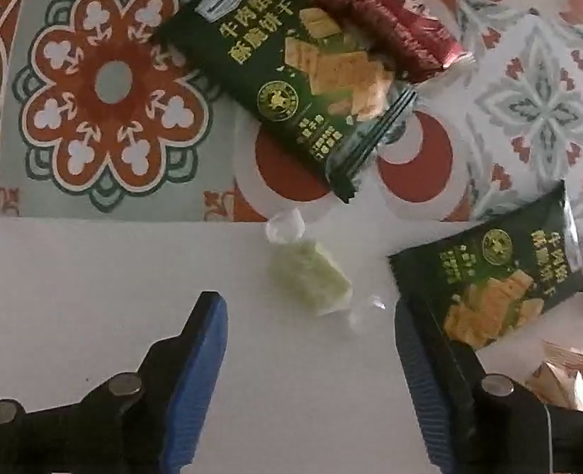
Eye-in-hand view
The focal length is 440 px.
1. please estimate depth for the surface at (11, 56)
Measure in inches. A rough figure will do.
5 inches
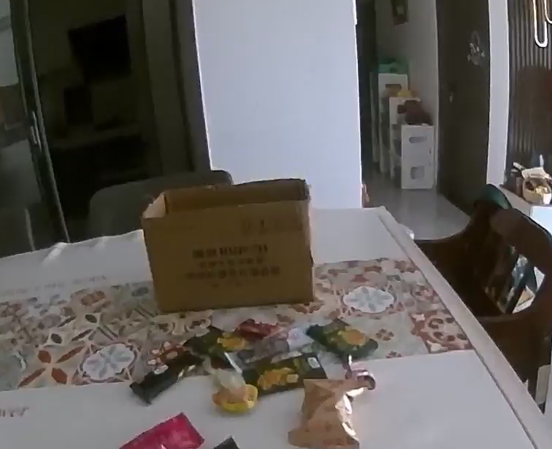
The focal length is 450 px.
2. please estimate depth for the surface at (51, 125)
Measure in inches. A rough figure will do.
73 inches
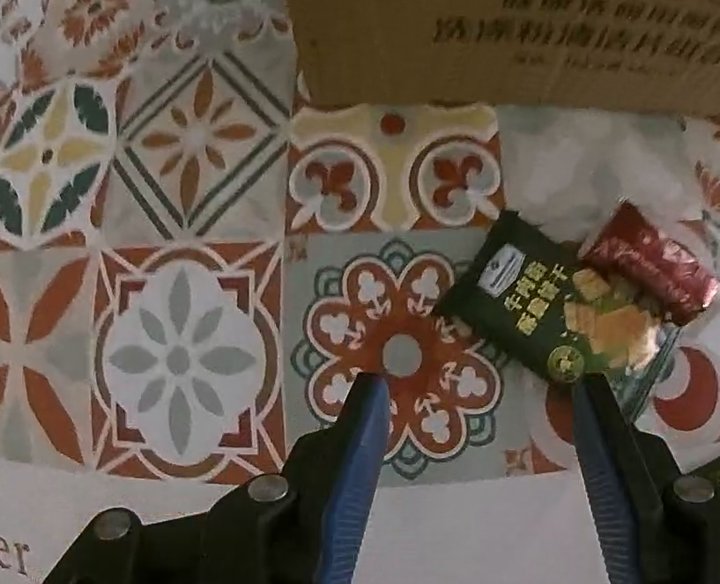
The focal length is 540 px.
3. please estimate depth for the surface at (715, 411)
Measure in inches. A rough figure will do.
7 inches
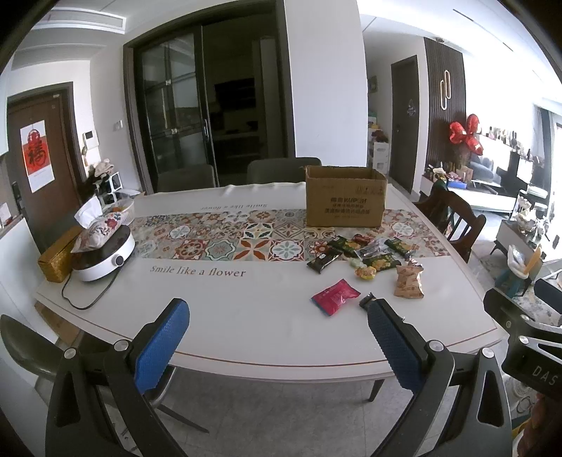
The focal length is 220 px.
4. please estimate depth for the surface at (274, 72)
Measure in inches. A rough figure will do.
54 inches
